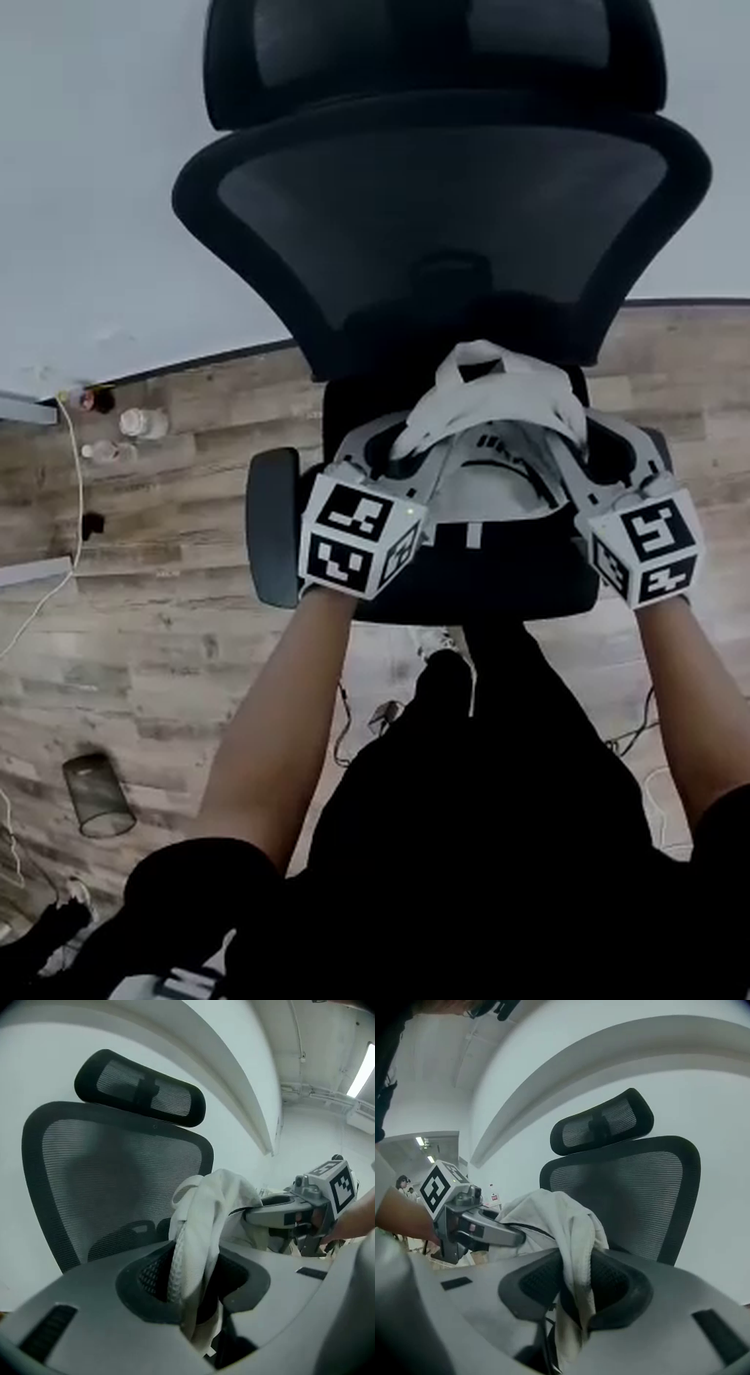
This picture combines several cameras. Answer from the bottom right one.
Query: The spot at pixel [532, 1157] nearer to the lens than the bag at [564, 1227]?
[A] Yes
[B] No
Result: B
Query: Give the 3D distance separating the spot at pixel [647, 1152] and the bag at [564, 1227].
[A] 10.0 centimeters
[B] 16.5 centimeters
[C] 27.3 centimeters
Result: C
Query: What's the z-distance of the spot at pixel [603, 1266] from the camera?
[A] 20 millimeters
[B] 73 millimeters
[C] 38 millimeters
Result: B
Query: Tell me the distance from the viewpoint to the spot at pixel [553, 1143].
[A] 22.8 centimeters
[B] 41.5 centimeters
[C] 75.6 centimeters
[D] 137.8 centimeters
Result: B
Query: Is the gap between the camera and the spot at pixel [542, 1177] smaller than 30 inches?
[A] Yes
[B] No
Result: A
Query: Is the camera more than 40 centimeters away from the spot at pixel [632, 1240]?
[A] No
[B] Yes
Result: A
